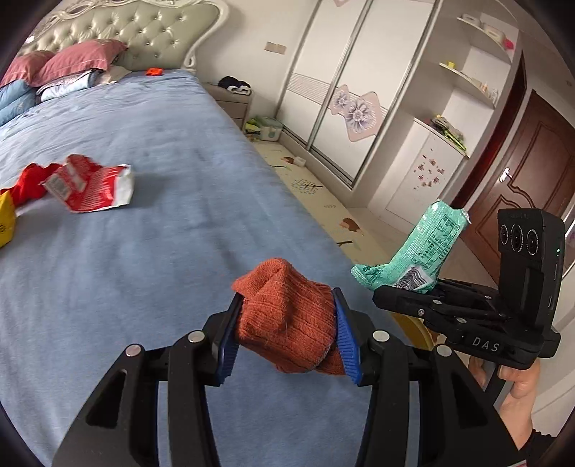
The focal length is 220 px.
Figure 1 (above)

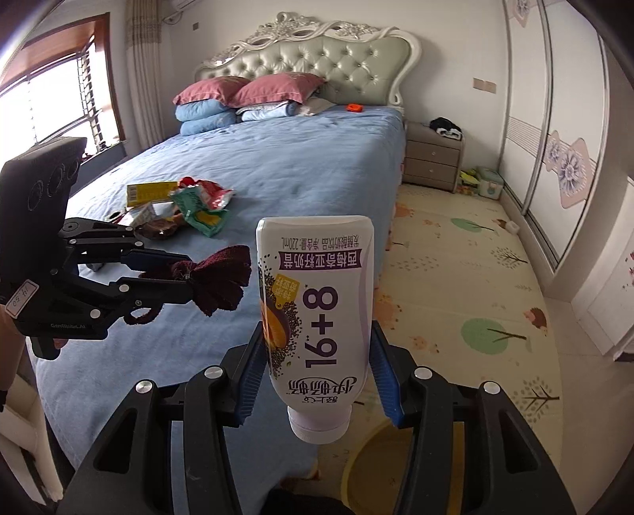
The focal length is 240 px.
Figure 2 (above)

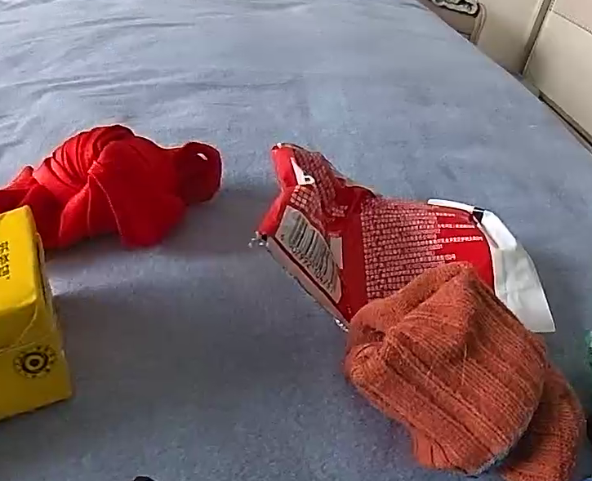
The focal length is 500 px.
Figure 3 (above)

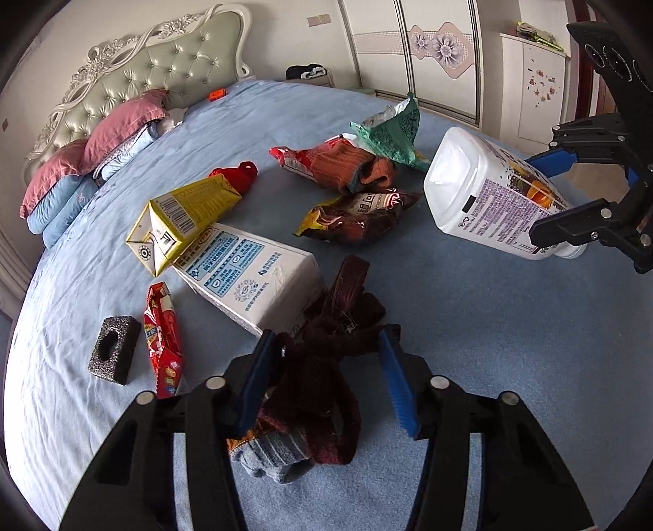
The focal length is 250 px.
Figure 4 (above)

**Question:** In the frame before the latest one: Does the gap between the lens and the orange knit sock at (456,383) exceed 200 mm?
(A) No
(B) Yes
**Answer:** A

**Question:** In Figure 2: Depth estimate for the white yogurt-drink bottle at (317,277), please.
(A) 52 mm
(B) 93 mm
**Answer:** B

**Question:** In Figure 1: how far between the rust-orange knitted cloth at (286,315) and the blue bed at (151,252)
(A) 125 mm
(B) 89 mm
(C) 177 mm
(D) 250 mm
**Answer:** A

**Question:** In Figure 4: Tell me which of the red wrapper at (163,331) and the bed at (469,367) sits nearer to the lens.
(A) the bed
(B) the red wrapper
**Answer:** A

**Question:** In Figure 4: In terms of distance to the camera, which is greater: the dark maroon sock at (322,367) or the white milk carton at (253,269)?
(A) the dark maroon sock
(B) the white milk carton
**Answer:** B

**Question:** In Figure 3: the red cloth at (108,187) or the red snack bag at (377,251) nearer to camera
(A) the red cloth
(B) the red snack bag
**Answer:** A

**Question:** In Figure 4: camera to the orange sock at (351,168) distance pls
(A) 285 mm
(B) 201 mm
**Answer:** B

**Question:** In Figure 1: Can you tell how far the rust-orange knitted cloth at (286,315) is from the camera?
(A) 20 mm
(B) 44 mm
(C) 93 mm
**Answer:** C

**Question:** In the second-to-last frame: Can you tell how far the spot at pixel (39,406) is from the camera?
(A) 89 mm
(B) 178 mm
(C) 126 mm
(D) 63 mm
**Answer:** C

